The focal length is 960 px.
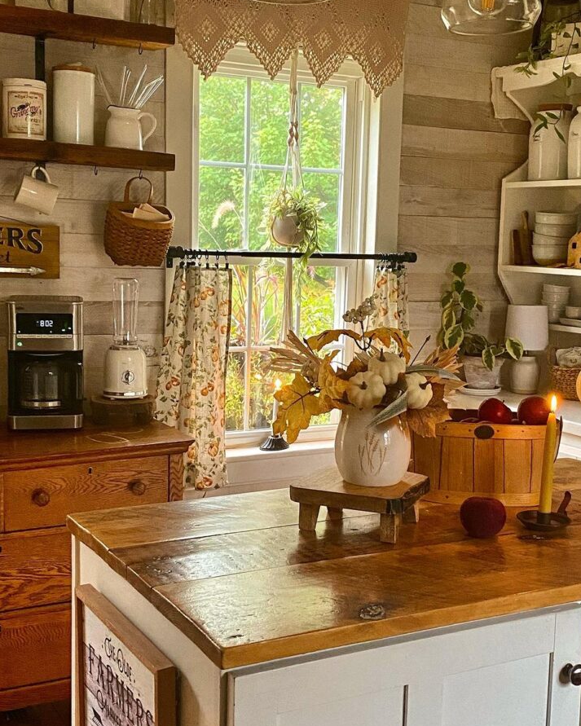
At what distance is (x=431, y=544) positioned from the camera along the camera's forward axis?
1.80 meters

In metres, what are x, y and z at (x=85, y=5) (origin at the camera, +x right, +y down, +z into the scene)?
(-0.66, -1.16, 3.10)

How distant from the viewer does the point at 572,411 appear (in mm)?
3670

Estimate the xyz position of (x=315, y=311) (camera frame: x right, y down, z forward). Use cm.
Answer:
(10, -21, 390)

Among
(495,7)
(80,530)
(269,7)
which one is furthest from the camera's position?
(269,7)

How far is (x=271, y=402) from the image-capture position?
3.82 meters

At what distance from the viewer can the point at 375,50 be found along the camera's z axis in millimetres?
3684

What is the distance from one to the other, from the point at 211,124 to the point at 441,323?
50.4 inches

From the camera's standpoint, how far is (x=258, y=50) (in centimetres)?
347

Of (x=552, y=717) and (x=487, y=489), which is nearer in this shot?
(x=552, y=717)

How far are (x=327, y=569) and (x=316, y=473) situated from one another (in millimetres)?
328

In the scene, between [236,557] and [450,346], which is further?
[450,346]

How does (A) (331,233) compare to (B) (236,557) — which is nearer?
(B) (236,557)

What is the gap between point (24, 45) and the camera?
3.15 m

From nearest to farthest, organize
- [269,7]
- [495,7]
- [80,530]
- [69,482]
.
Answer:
[495,7] → [80,530] → [69,482] → [269,7]

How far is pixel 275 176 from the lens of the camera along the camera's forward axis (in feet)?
12.3

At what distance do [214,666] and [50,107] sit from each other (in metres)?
2.33

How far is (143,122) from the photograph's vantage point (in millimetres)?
3336

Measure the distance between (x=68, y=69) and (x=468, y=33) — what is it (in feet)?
5.87

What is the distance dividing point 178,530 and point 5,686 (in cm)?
133

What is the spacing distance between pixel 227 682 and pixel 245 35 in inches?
104

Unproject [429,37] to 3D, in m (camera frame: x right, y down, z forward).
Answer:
(0.57, -1.32, 3.88)

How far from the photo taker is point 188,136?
345cm
